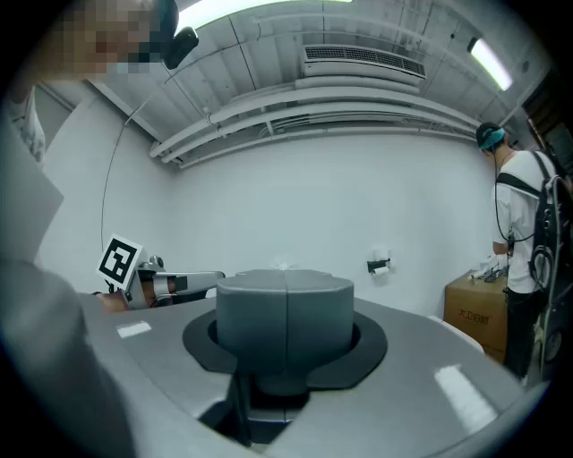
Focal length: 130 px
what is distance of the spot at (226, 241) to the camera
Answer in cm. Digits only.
123
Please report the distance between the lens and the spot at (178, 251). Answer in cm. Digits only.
131
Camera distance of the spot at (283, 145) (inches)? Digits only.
52
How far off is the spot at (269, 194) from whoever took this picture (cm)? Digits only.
124
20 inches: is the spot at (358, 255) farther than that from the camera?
yes
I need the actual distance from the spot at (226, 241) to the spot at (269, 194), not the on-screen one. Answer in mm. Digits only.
601
